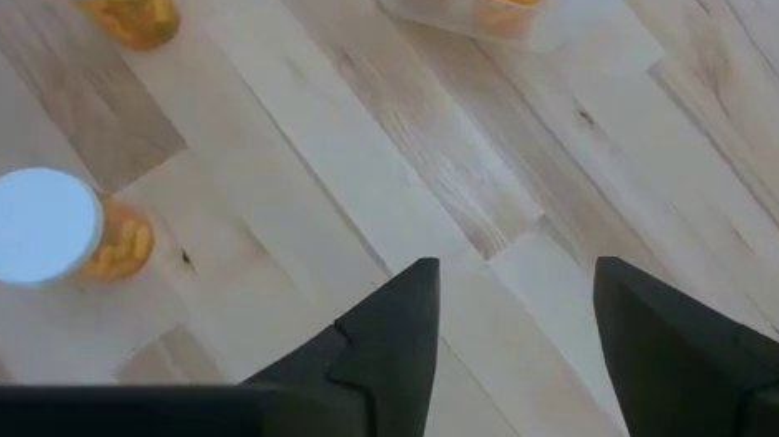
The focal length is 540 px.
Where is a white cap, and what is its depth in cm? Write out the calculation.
Pixel: (32, 217)
Opposite edges: (33, 169), (33, 285)
Apparent size = 285 − 169 = 116 px
Actual size ≈ 4.5 cm
Depth = focal length × actual size ÷ apparent size = 540 × 4.5 ÷ 116 = 20.9 cm
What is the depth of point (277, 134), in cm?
29.3
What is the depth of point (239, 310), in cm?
27.2
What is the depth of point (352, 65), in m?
0.308
